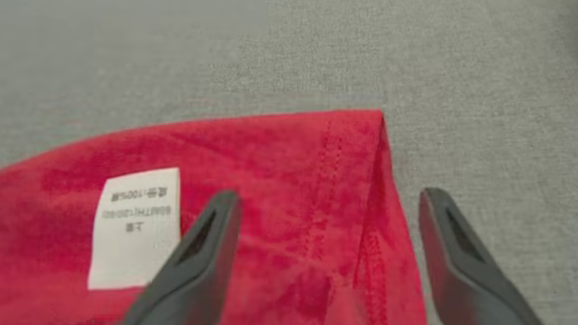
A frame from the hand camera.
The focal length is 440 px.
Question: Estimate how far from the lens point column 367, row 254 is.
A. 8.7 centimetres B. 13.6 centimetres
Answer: B.

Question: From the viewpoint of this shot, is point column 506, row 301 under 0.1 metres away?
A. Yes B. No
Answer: A.

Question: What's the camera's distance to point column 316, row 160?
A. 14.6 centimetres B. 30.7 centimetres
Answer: A.

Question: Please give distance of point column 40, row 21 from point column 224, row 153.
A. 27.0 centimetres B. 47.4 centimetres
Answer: A.

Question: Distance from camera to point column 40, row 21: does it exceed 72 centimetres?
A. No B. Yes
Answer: A.

